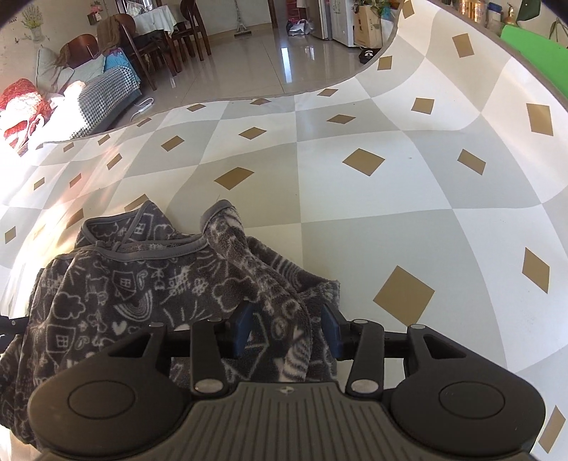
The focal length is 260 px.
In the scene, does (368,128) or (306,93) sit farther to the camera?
(306,93)

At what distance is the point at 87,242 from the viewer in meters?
0.272

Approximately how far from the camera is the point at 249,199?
0.303 metres

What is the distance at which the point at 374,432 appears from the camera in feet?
0.135

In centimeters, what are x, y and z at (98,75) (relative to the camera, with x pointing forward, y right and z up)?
(122.7, -133.8, 121.9)

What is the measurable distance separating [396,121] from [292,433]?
49.3 centimetres

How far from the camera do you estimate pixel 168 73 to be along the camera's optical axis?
201.5 cm

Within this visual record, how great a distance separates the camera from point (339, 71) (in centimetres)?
142.0

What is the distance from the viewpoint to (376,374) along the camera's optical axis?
0.061 m

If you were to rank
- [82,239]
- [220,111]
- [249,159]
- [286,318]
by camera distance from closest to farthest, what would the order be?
[286,318] → [82,239] → [249,159] → [220,111]

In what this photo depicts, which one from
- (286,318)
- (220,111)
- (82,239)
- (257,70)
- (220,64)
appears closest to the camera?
(286,318)

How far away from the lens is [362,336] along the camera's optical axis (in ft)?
0.274

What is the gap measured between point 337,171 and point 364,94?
342mm

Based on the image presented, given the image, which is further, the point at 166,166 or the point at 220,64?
the point at 220,64

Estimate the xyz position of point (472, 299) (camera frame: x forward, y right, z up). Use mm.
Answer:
(191, 168, -48)

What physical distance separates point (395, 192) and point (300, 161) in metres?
0.129

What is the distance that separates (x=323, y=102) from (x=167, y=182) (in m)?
0.383

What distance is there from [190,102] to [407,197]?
150.8 centimetres

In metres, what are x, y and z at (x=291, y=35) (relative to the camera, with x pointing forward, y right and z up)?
(2.500, 0.070, 2.605)

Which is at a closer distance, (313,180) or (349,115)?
(313,180)

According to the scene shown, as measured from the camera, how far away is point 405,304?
0.667 feet

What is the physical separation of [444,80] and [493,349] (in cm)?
46.3

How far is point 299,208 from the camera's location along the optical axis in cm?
28.4
